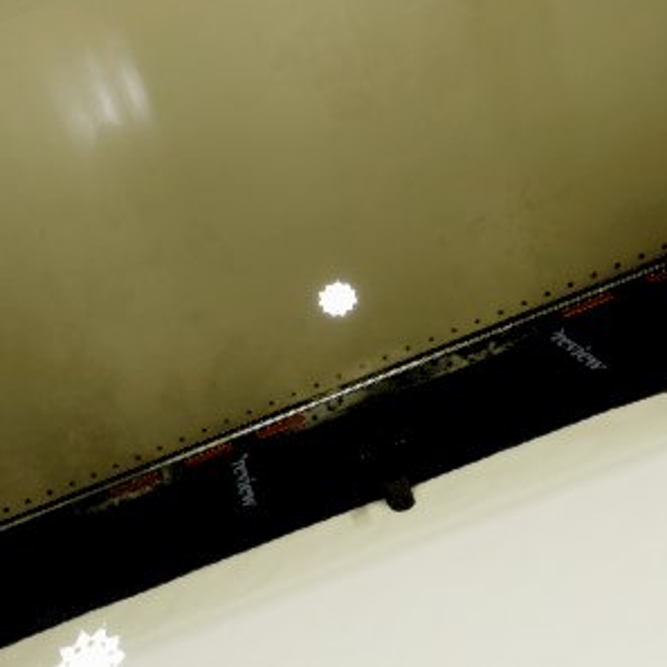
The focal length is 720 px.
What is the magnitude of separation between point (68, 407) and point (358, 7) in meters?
2.26

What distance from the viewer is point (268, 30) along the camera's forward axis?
9.46 ft

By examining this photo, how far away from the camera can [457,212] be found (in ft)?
11.4

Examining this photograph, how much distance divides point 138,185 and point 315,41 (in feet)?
3.22

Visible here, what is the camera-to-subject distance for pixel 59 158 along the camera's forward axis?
2.86 metres

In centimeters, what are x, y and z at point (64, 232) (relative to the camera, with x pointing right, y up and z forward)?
(-119, 44, 300)

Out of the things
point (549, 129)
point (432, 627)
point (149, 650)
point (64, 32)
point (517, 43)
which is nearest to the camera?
point (64, 32)

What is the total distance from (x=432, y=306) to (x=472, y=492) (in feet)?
4.12

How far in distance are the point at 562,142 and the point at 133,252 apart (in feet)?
6.62

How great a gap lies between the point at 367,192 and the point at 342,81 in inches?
20.3

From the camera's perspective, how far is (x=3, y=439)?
3355 mm

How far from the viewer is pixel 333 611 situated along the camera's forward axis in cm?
400

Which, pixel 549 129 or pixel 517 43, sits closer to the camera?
pixel 517 43

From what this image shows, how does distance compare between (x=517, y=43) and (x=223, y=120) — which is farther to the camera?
(x=517, y=43)

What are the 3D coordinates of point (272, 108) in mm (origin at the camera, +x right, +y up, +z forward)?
(-264, 977, 3032)

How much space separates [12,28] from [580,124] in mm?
2546

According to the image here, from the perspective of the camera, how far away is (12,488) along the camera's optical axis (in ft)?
11.4

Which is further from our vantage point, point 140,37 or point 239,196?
point 239,196

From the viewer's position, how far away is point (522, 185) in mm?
3519

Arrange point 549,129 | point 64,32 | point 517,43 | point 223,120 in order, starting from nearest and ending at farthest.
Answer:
point 64,32
point 223,120
point 517,43
point 549,129

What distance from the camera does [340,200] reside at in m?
3.30

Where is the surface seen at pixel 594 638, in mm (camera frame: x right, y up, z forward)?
(1040, -1253, 3580)

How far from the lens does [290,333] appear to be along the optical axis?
353 centimetres
